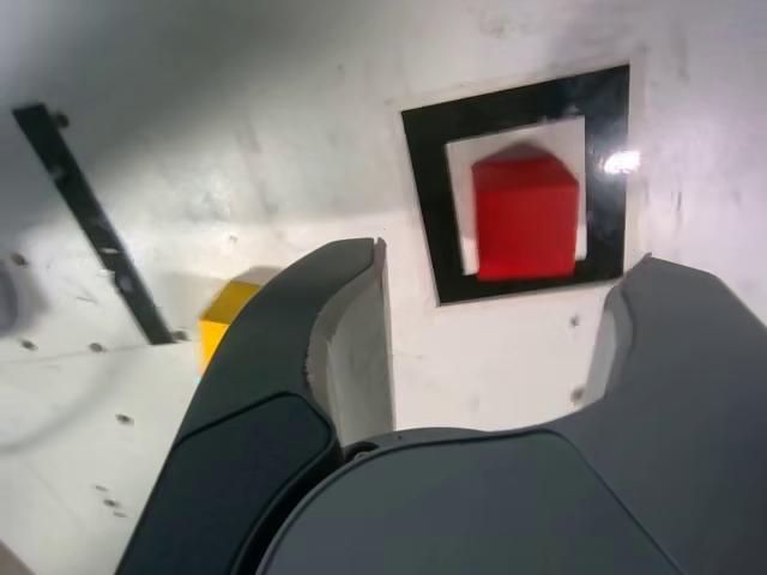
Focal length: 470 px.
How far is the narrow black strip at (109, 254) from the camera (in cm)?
25.5
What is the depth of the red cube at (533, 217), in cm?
18.3
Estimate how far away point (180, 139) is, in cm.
23.0
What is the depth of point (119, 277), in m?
0.277
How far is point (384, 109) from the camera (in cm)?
21.2
